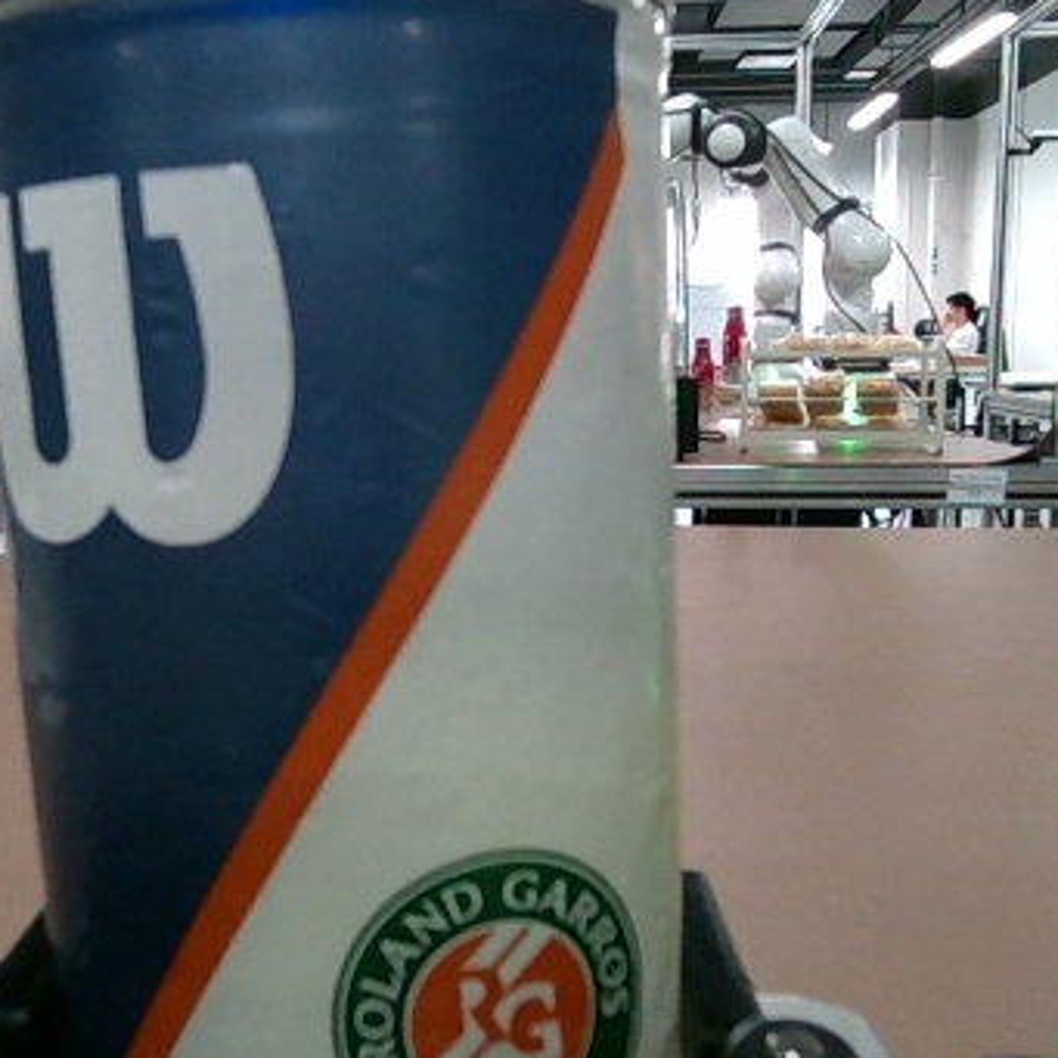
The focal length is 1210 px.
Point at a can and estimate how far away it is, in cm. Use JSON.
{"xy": [330, 587], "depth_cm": 9.5}
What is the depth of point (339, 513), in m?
0.094
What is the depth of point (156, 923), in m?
0.104
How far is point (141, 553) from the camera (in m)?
0.097
